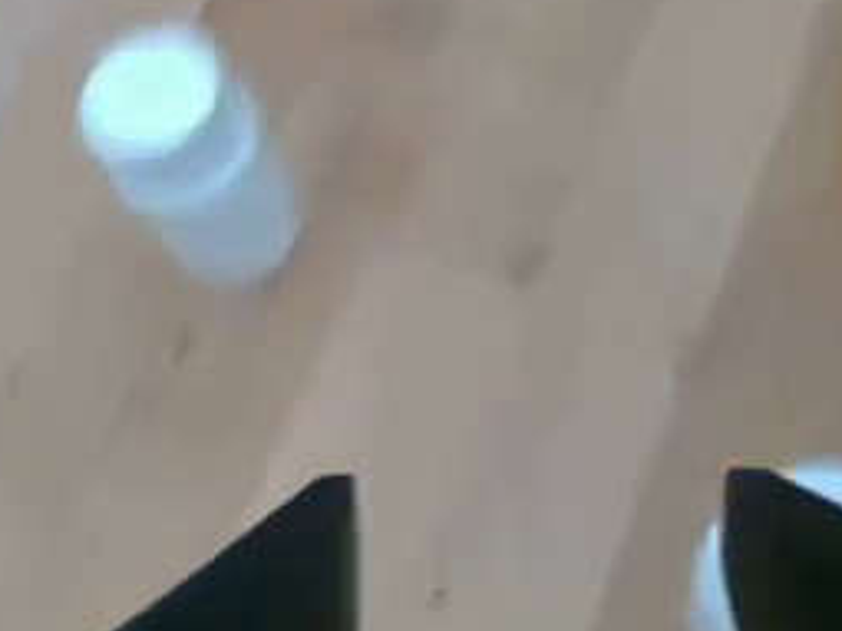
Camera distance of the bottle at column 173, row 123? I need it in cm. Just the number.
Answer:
25.0
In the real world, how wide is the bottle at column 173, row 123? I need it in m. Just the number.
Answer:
0.041
